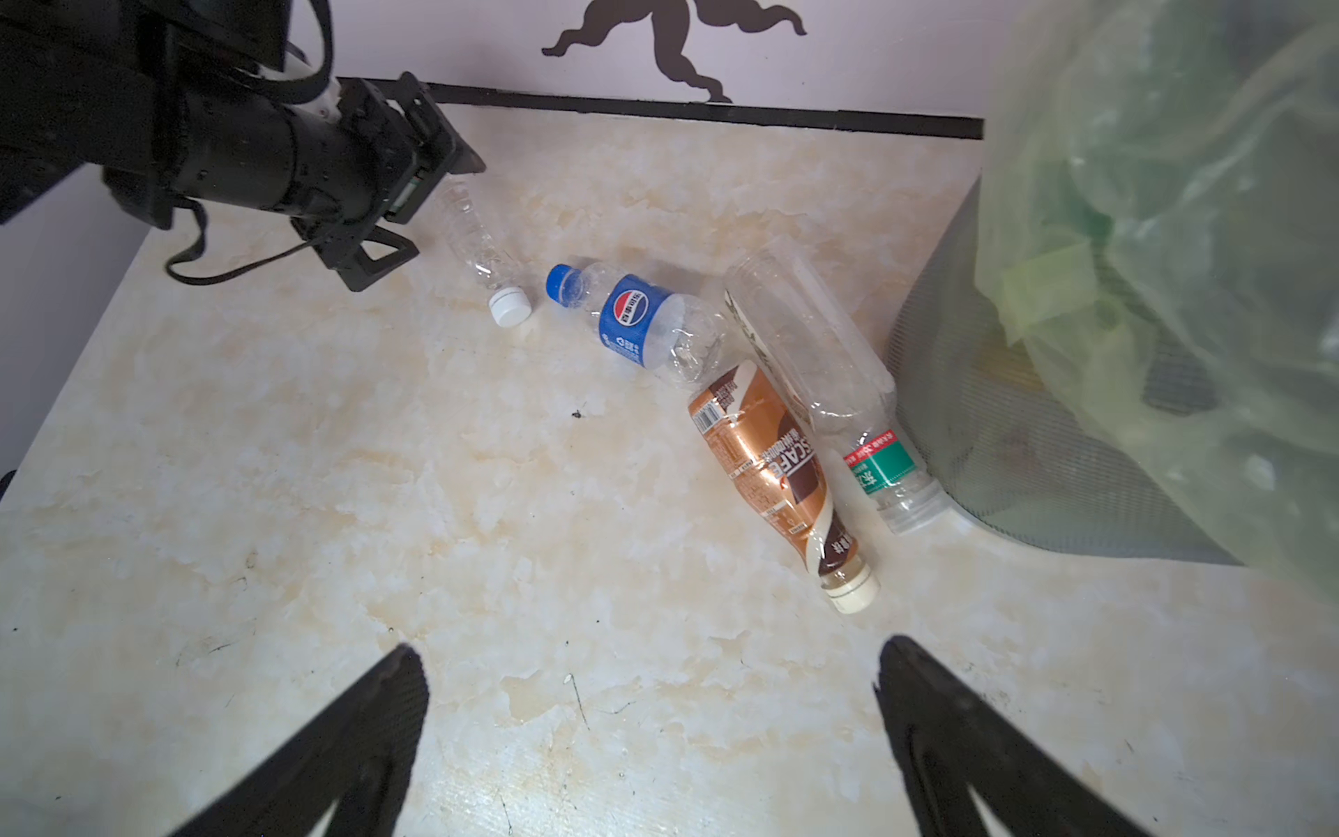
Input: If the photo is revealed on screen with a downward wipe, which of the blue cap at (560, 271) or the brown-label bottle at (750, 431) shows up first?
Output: The blue cap
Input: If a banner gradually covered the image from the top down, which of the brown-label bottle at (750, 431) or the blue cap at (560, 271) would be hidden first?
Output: The blue cap
